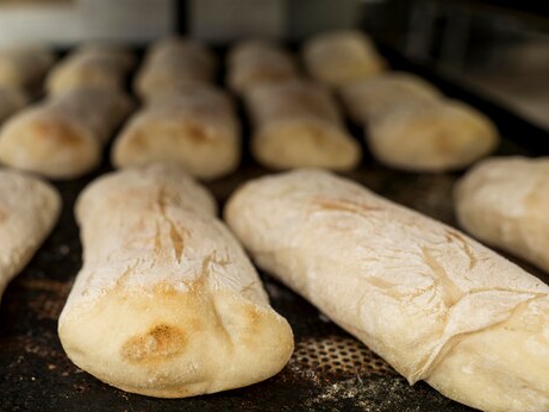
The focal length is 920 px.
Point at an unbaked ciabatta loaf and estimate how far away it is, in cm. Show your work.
Position in the image: (167, 293)
Opposite edges: (93, 183), (231, 388)
Size in the image = sqrt((231 - 93)^2 + (388 - 183)^2) = 247 px
True size: about 13.0 cm
Depth = focal length * true size / size in the image = 920 * 13.0 / 247 = 48.4 cm
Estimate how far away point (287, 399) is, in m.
0.472
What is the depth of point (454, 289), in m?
0.480
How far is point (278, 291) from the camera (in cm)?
57.1
